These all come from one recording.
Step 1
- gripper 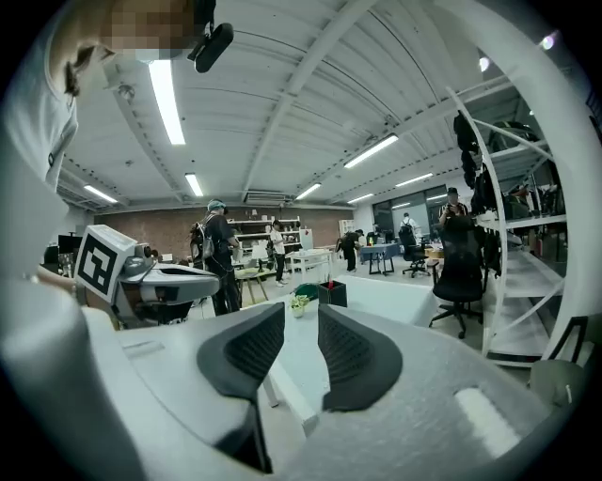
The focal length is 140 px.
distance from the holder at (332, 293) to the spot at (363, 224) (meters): 4.77
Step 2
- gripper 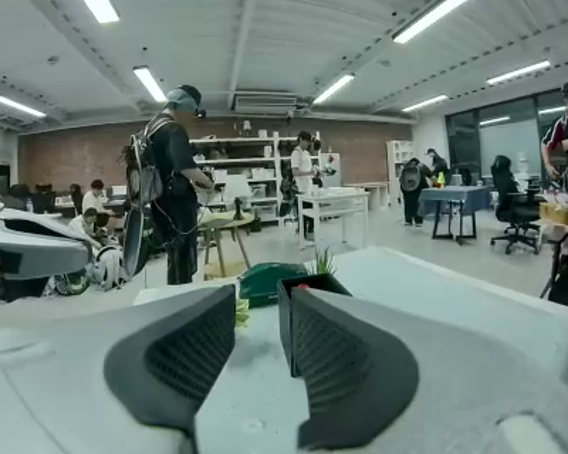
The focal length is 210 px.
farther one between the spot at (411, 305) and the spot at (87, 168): spot at (87, 168)
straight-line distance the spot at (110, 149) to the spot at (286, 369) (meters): 5.38
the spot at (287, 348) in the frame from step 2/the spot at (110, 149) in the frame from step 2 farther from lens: spot at (110, 149) in the frame from step 2
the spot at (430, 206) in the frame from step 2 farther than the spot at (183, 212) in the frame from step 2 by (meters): 1.58
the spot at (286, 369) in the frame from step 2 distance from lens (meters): 0.30
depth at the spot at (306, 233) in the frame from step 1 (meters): 4.84
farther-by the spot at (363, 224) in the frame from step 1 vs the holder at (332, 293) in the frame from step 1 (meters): 4.24
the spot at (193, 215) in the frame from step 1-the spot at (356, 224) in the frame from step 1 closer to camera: spot at (193, 215) in the frame from step 1
